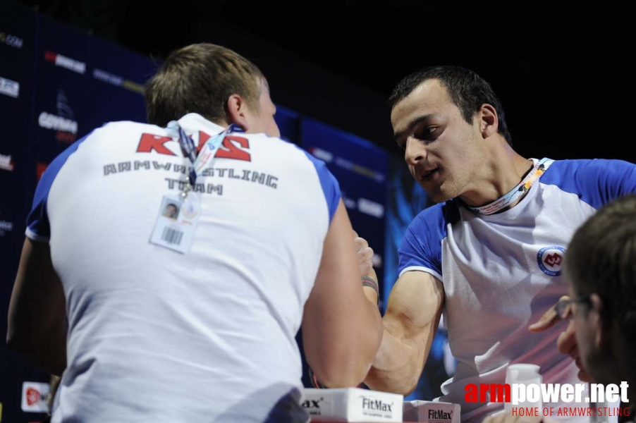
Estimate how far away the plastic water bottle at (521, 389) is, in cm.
132.6
